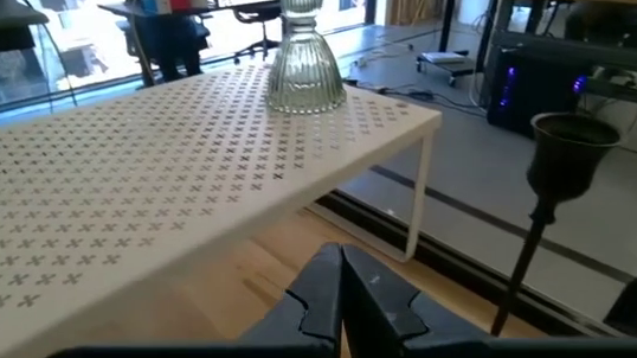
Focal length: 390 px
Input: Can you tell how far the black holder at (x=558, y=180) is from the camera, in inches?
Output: approx. 6.1 inches
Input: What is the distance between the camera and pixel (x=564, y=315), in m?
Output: approx. 0.307 meters
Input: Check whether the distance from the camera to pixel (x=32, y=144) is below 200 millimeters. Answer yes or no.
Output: no
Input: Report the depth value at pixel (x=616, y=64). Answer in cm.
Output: approx. 224.1 centimeters
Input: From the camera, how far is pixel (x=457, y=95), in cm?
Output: approx. 313.7 centimeters
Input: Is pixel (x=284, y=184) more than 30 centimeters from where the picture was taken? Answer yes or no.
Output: no
